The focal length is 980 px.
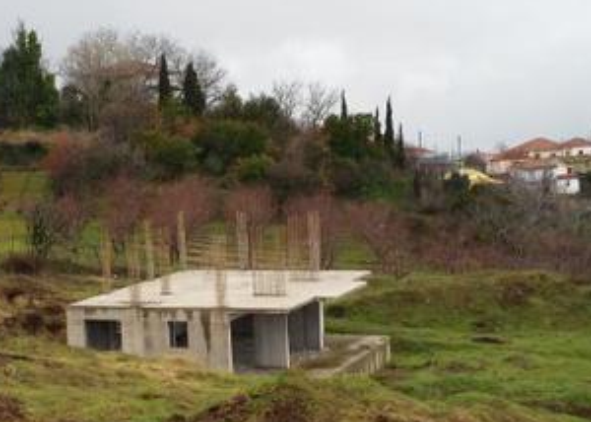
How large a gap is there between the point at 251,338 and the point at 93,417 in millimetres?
11464

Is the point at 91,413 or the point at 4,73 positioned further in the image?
the point at 4,73

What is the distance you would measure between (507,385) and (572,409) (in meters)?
1.72

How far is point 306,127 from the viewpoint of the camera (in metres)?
63.5

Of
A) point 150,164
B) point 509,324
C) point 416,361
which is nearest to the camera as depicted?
point 416,361

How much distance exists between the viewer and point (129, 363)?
18.7m

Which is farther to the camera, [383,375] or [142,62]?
[142,62]

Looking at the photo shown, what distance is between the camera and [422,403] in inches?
662

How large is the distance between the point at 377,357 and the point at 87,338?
7.37 m

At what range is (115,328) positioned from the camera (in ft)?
73.4

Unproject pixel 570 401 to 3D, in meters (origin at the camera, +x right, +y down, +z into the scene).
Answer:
(5.67, 3.94, 20.45)

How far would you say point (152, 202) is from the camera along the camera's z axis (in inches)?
1557

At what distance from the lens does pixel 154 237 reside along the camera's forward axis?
3854 cm

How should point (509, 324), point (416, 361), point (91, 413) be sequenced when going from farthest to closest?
point (509, 324) > point (416, 361) > point (91, 413)

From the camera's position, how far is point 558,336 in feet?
98.6

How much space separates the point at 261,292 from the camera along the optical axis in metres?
23.7

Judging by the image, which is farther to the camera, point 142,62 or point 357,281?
point 142,62

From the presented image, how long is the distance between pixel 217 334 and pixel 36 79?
46.6 meters

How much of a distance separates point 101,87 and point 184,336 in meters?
48.1

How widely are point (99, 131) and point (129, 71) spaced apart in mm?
14177

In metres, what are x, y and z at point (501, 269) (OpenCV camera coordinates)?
(8.02, 2.29, 38.76)

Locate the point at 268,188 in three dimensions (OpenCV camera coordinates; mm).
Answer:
(-1312, -1079, 47924)

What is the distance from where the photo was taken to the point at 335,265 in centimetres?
4027
